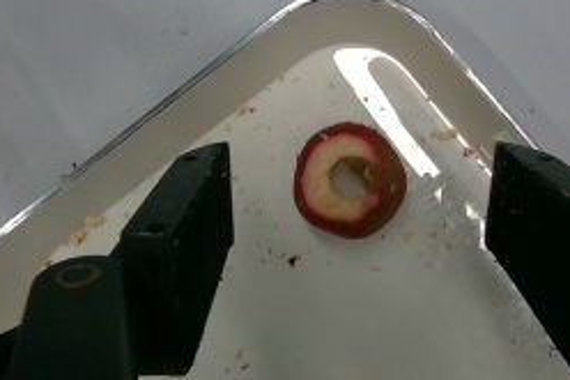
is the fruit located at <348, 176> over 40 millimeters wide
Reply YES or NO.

NO

